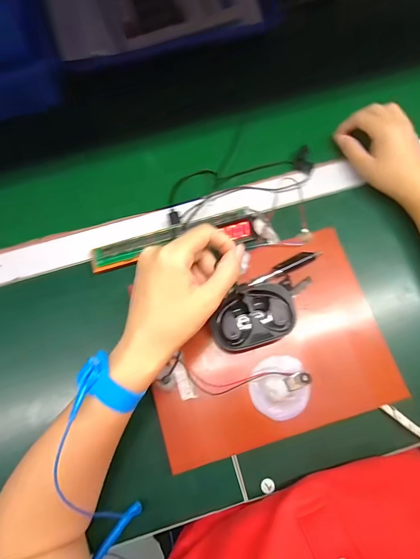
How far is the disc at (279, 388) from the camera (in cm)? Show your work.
Opposite edges: (279, 355), (279, 421)
Physical size across the view ≈ 6.8 cm
Size in the image = 421 - 355 = 66 px
Focal length ≈ 320 px
Distance from the camera = focal length · physical size / size in the image = 320 · 6.8 / 66 = 33.0 cm
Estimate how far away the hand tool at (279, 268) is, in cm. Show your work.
Opposite edges: (248, 286), (316, 252)
Physical size across the view ≈ 8.6 cm
Size in the image = √((316 - 248)² + (286 - 252)²) = 76 px
Distance from the camera = focal length · physical size / size in the image = 320 · 8.6 / 76 = 36.2 cm
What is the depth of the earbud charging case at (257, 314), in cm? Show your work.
Opposite edges: (209, 330), (294, 307)
Physical size across the view ≈ 9.3 cm
Size in the image = √((294 - 209)² + (330 - 307)²) = 88 px
Distance from the camera = focal length · physical size / size in the image = 320 · 9.3 / 88 = 33.8 cm
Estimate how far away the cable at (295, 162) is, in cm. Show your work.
Opposite edges: (168, 206), (309, 156)
Physical size across the view ≈ 19.7 cm
Size in the image = √((309 - 168)² + (206 - 156)²) = 150 px
Distance from the camera = focal length · physical size / size in the image = 320 · 19.7 / 150 = 42.0 cm
